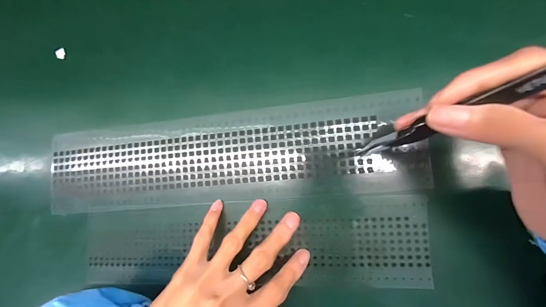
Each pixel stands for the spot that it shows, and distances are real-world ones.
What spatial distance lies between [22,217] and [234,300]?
0.250 m

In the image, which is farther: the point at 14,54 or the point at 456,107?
the point at 14,54

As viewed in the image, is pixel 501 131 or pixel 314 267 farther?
pixel 314 267

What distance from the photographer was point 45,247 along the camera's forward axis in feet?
0.780

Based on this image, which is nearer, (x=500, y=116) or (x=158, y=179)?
(x=500, y=116)

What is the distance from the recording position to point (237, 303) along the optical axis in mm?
155

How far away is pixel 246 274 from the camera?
0.541ft

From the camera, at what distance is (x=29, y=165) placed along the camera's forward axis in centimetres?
25.0

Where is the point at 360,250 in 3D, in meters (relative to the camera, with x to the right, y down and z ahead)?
(0.078, 0.087, 0.211)

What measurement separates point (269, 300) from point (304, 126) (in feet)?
0.443

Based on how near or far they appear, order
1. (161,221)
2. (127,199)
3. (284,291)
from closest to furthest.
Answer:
(284,291), (127,199), (161,221)

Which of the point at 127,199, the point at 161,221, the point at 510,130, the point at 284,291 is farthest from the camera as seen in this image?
the point at 161,221

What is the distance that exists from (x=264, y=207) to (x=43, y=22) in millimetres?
765

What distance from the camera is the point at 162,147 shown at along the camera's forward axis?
22.4 centimetres

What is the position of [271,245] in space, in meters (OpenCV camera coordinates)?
(-0.001, 0.071, 0.180)

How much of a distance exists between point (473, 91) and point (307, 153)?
0.376ft

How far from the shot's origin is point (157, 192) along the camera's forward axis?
22.2 centimetres

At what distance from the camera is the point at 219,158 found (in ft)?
0.703

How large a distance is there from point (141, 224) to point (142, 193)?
5.4 cm

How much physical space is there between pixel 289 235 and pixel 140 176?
0.497ft

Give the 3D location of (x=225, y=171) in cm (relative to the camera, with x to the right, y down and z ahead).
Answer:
(-4.3, 1.6, 21.2)

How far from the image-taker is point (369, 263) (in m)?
0.209

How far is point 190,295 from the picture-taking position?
15.6 centimetres
